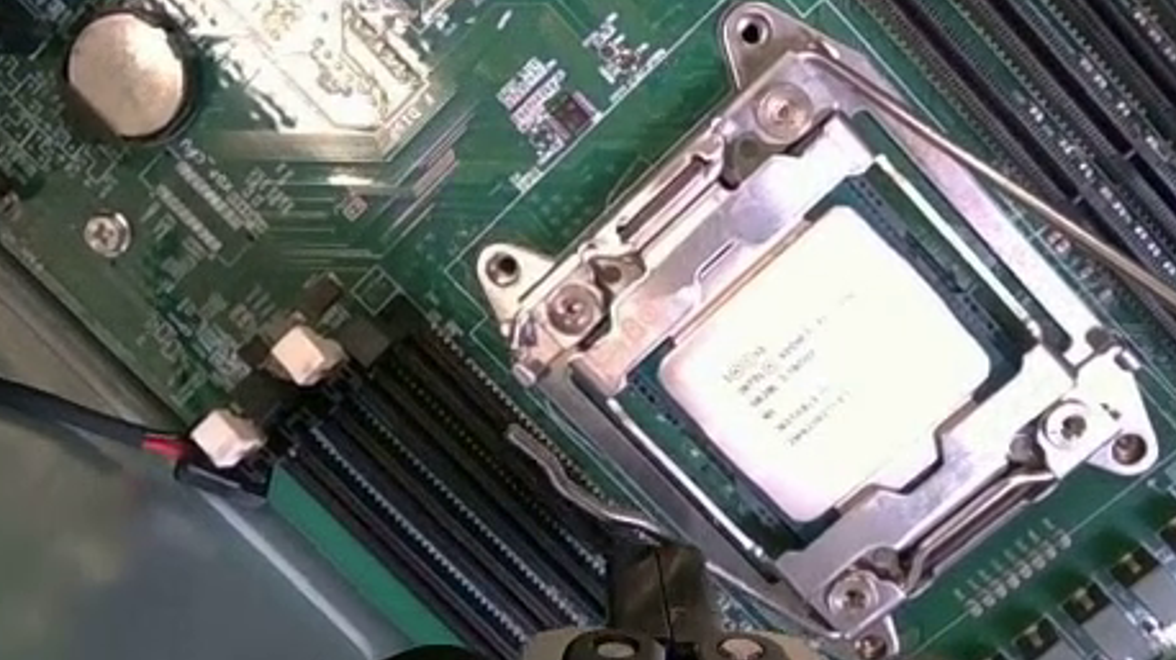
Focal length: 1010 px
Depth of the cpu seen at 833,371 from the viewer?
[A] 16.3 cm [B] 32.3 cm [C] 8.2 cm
[A] 16.3 cm
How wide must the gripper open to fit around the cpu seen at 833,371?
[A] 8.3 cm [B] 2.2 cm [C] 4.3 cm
[C] 4.3 cm
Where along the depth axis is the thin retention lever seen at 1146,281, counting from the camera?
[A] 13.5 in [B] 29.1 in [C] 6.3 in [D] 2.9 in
[C] 6.3 in
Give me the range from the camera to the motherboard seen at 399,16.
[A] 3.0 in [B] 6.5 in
[B] 6.5 in
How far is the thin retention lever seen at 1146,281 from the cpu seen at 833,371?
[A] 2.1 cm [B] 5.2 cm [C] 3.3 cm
[B] 5.2 cm
